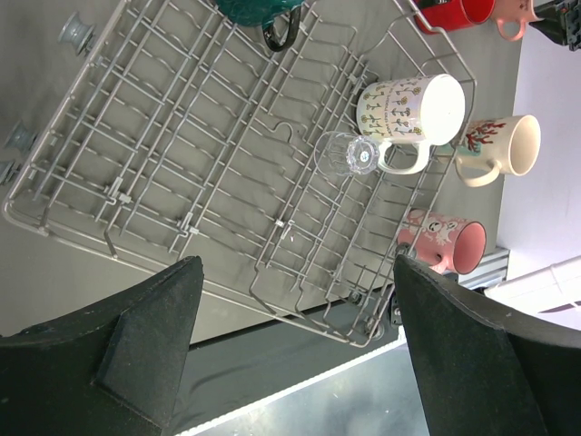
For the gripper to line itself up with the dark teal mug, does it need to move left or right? left
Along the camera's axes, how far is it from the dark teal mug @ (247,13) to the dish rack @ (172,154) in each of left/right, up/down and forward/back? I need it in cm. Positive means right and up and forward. [-8.7, -14.8, +2.3]
